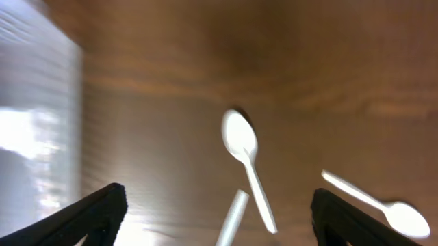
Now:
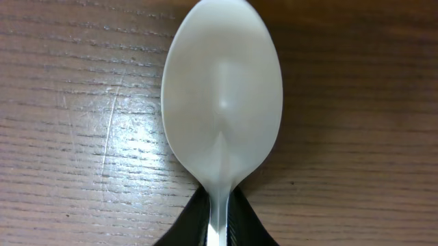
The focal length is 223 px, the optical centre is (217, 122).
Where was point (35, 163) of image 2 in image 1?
[169, 148]
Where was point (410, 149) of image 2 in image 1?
[285, 133]
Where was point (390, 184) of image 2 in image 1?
[284, 147]
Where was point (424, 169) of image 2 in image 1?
[292, 140]
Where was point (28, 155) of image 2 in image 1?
[168, 145]
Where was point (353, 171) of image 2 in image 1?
[271, 142]
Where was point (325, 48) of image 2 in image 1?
[254, 106]
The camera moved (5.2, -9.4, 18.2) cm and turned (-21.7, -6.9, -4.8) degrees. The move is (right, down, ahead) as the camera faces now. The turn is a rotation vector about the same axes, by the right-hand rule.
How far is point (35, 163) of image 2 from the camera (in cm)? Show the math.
Same point in image 1: (169, 148)
Lens distortion: small
With the camera's turn undone = (169, 148) rotated by (21.7, 6.9, 4.8) degrees = (197, 59)
Disparity in x = 197 - 35 = 162 px
Pixels from centre = 197 - 217 = -20 px
Depth = (focal length * move right - pixels from centre * move ahead) / disparity = (223 * 5.2 - (-20) * 18.2) / 162 = (1159.6 - (-364)) / 162 = 1523.6 / 162 = 9.4 cm
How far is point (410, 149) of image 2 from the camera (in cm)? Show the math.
Same point in image 1: (285, 133)
Lens distortion: small
With the camera's turn undone = (285, 133) rotated by (21.7, 6.9, 4.8) degrees = (323, 52)
Disparity in y = 52 - 149 = -97 px
Pixels from centre = 52 - 122 = -70 px
Depth = (focal length * move down - pixels from centre * move ahead) / disparity = (223 * (-9.4) - (-70) * 18.2) / (-97) = (-2096.2 - (-1274)) / (-97) = -822.2 / (-97) = 8.5 cm
